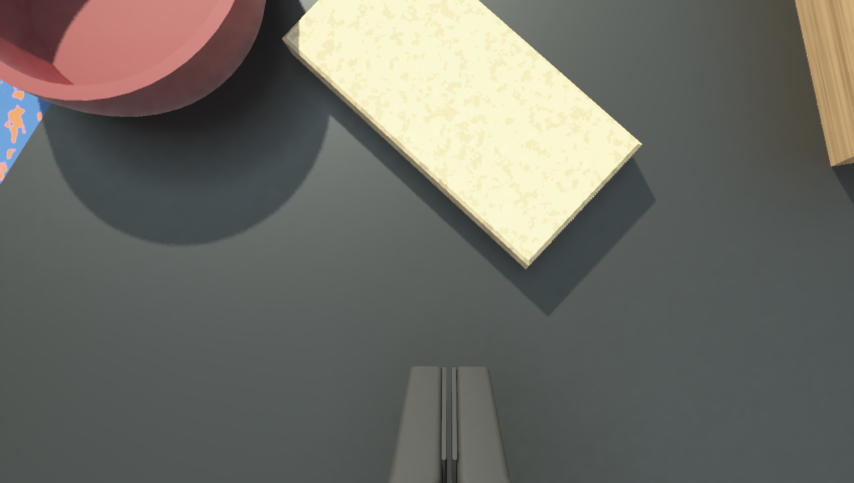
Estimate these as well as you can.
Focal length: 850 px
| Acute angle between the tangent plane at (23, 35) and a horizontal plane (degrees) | 76 degrees |
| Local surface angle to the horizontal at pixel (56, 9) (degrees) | 0 degrees |
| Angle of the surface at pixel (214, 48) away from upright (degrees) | 2 degrees |
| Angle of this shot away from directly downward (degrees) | 7 degrees |
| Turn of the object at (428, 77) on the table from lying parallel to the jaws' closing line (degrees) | 43 degrees |
